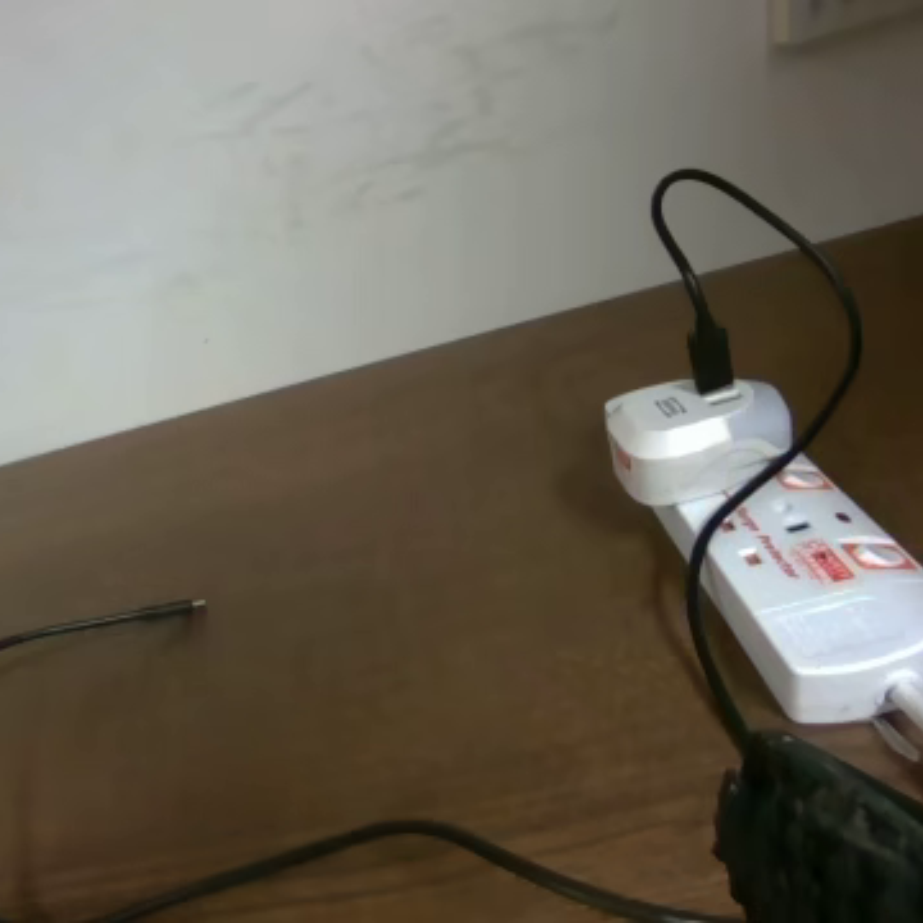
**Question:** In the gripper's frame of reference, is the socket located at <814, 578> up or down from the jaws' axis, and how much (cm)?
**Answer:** Down by 9.0 centimetres.

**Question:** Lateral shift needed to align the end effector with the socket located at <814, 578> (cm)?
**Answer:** Right by 16.7 centimetres.

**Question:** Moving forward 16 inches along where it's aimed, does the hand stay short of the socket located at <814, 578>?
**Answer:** No.

